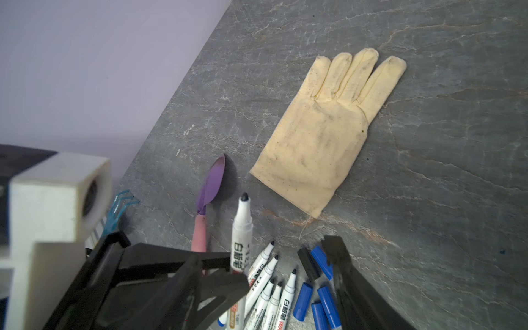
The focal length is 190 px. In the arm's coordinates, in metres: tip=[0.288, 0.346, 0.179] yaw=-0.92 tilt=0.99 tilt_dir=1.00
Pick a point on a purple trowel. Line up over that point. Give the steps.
Purple trowel: pixel (213, 180)
Where the gripper would land: (326, 256)
Offset right in the image ≈ -0.172 m
Offset up in the image ≈ 0.109 m
Image right, in the arm's axes = (cos(yaw), sin(yaw)) = (cos(-0.92), sin(-0.92)) = (0.606, -0.796)
Image up, in the arm's axes = (-sin(yaw), cos(yaw)) = (0.796, 0.606)
Move = offset right · image right + offset up · image up = -0.172 · (0.606, -0.796) + 0.109 · (0.796, 0.606) = (-0.017, 0.203) m
New position = tip + move = (0.288, 0.346) + (-0.017, 0.203) = (0.271, 0.549) m
Distance to move = √((-0.017)² + 0.203²) = 0.204 m
Lined up before moving (within 0.02 m)? 0.204 ≥ 0.02, so no
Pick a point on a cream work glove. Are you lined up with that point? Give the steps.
Cream work glove: pixel (310, 151)
Where the gripper would land: (326, 256)
Offset right in the image ≈ -0.004 m
Offset up in the image ≈ 0.129 m
Image right, in the arm's axes = (cos(yaw), sin(yaw)) = (cos(-0.92), sin(-0.92)) = (0.606, -0.796)
Image up, in the arm's axes = (-sin(yaw), cos(yaw)) = (0.796, 0.606)
Move = offset right · image right + offset up · image up = -0.004 · (0.606, -0.796) + 0.129 · (0.796, 0.606) = (0.100, 0.081) m
New position = tip + move = (0.288, 0.346) + (0.100, 0.081) = (0.388, 0.427) m
Distance to move = √(0.100² + 0.081²) = 0.129 m
Lined up (within 0.02 m)? 0.129 ≥ 0.02, so no
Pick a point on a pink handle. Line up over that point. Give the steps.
Pink handle: pixel (198, 244)
Where the gripper would land: (326, 256)
Offset right in the image ≈ -0.190 m
Offset up in the image ≈ 0.015 m
Image right, in the arm's axes = (cos(yaw), sin(yaw)) = (cos(-0.92), sin(-0.92)) = (0.606, -0.796)
Image up, in the arm's axes = (-sin(yaw), cos(yaw)) = (0.796, 0.606)
Move = offset right · image right + offset up · image up = -0.190 · (0.606, -0.796) + 0.015 · (0.796, 0.606) = (-0.103, 0.160) m
New position = tip + move = (0.288, 0.346) + (-0.103, 0.160) = (0.185, 0.506) m
Distance to move = √((-0.103)² + 0.160²) = 0.190 m
Lined up before moving (within 0.02 m)? 0.190 ≥ 0.02, so no
